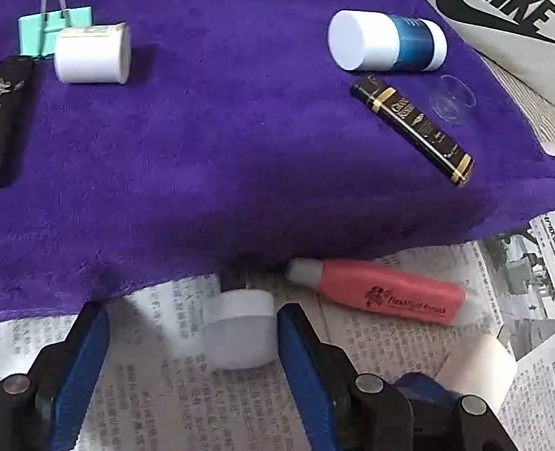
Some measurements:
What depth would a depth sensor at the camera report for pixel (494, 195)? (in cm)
14.3 cm.
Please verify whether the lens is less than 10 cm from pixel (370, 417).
Yes.
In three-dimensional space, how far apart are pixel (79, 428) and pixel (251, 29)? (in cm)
22.0 cm.
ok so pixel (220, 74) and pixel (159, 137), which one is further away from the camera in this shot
Pixel (220, 74).
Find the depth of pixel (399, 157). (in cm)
18.3 cm.
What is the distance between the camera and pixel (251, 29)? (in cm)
20.7 cm.
